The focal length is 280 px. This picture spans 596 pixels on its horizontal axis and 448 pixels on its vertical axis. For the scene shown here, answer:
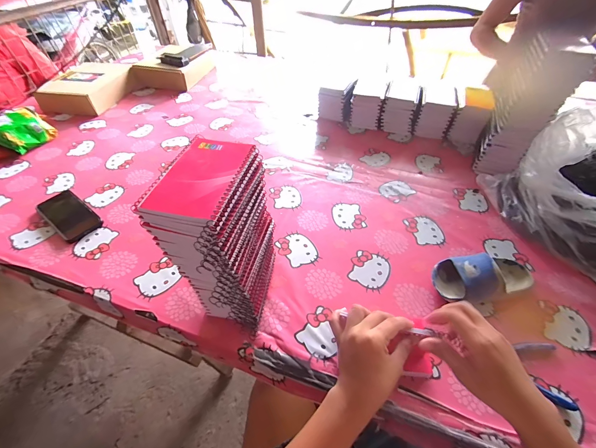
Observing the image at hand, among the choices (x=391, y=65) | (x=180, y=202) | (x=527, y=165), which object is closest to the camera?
(x=180, y=202)

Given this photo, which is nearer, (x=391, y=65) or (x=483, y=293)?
(x=483, y=293)

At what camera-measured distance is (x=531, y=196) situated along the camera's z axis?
57.3 cm

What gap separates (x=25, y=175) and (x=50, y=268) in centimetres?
37.4

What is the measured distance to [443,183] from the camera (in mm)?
701

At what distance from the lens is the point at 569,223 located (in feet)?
1.726

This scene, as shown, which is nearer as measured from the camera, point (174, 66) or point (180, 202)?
point (180, 202)

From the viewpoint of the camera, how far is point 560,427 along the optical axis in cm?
27.9

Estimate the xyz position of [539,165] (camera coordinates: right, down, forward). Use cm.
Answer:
(48.3, -11.8, 55.0)

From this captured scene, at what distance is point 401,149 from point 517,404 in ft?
2.403

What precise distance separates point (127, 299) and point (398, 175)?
669 mm

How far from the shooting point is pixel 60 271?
1.757 ft

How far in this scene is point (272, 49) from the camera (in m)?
2.001

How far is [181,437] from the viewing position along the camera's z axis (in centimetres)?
105.2

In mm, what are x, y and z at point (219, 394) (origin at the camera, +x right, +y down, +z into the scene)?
(-324, 704, 1160)

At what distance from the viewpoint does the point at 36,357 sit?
4.039 feet

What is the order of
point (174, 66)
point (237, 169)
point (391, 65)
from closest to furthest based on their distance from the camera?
1. point (237, 169)
2. point (174, 66)
3. point (391, 65)

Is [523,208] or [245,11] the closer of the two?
[523,208]

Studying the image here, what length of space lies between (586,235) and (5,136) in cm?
138.8

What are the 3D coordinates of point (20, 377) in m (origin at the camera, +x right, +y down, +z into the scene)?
(-1.134, 0.627, 1.154)

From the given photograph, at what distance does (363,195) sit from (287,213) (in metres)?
0.192

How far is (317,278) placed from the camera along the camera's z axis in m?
0.521

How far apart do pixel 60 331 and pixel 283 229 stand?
137.9 cm
